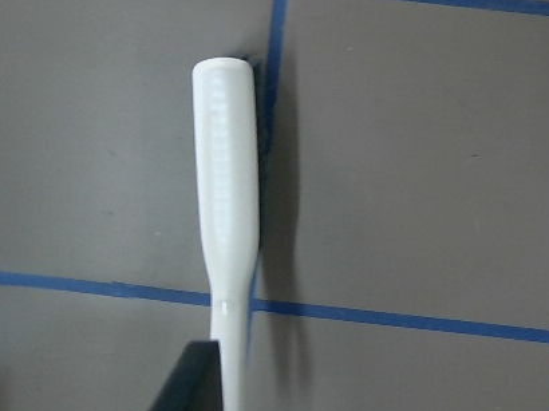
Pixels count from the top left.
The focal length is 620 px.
(1) How far should the hand move laterally to line up with the white brush handle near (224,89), in centimetres?
Solution: 9.6 cm left
(2) how far till the fingertips are even with the white brush handle
Use centimetres.
Solution: 23.7 cm
